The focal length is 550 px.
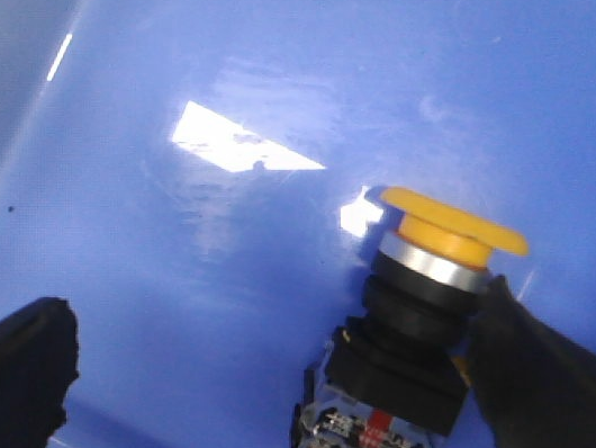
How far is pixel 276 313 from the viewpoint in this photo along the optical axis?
0.170 metres

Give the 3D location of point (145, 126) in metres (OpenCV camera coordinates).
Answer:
(-0.047, -0.030, 0.168)

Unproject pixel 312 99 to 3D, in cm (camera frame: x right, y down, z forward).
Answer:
(0.4, -3.8, 16.7)

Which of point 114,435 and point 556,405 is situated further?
point 114,435

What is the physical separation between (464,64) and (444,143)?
0.079 feet

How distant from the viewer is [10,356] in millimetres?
79

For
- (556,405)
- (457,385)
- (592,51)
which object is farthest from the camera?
(592,51)

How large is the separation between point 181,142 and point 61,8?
0.053m

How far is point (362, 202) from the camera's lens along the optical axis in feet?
0.550

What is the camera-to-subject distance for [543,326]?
0.295 ft

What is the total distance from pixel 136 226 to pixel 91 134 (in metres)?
0.032

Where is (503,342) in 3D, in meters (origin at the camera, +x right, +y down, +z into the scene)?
(0.034, 0.020, 0.095)

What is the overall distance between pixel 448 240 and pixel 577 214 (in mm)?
54

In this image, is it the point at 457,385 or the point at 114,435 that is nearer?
the point at 457,385

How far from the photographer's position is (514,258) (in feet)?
0.550

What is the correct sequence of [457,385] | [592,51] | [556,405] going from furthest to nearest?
[592,51] > [457,385] > [556,405]

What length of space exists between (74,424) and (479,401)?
0.415ft

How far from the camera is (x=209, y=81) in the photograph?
0.167m

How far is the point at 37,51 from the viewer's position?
0.161 meters

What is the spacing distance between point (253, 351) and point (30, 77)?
0.107 m

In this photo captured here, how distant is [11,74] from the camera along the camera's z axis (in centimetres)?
15.8

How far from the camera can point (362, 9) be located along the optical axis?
0.165m
